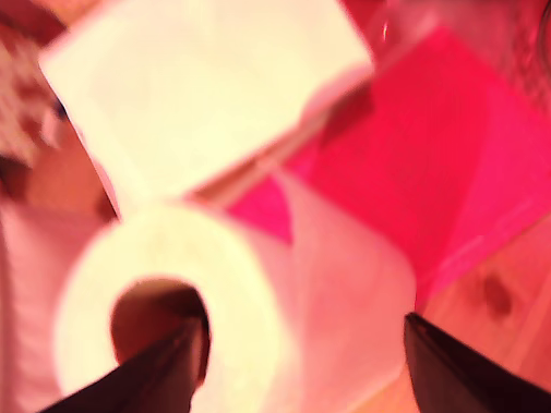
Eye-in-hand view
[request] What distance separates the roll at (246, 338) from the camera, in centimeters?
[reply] approximately 16.3 centimeters
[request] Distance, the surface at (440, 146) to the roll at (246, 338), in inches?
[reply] approximately 9.7 inches
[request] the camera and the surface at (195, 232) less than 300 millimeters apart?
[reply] yes
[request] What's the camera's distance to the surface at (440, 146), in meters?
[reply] approximately 0.355 meters
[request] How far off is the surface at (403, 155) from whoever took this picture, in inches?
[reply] approximately 14.4 inches
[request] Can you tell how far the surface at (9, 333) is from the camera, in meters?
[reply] approximately 0.310 meters
